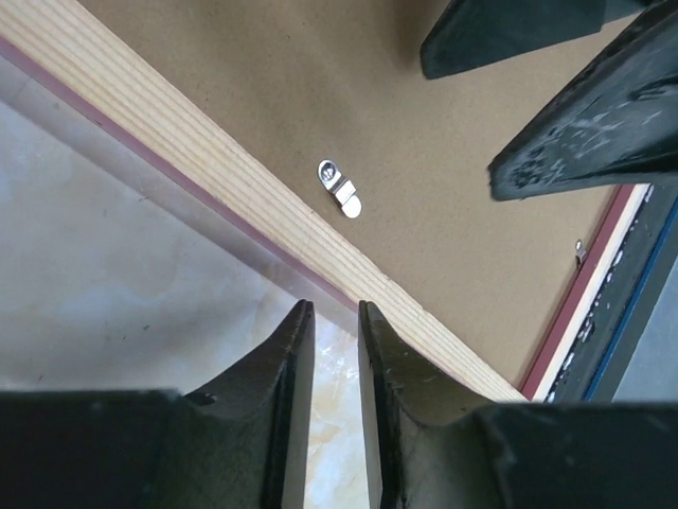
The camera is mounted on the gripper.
1. Please report the distance between the fingertips and the small metal clip @ 336,182. (in inches) Answer in a sentence.
The gap from the gripper tips to the small metal clip @ 336,182 is around 2 in.
2. Is 5 in more than the distance from the fingertips to the hardboard backing?
Yes.
